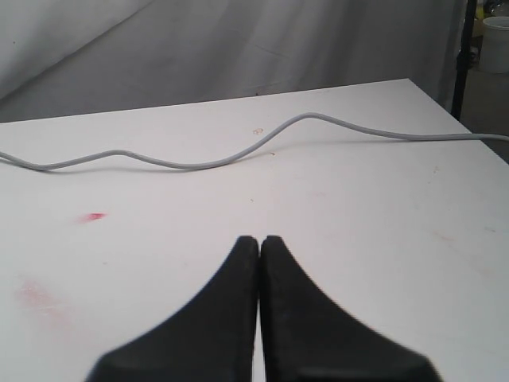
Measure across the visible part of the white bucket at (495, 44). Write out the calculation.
Physical size ≈ 39.2 cm
Edge pixels: (494, 17), (494, 72)
Apparent size = 72 - 17 = 55 px
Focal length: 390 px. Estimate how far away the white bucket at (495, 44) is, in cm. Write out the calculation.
Distance from the camera = focal length × physical size / apparent size = 390 × 39.2 / 55 = 278.0 cm
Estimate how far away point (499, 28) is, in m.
2.58
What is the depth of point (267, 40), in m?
0.93
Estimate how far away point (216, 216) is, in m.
0.42
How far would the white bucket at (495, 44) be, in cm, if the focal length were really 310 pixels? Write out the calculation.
Distance from the camera = focal length × physical size / apparent size = 310 × 39.2 / 55 = 220.9 cm
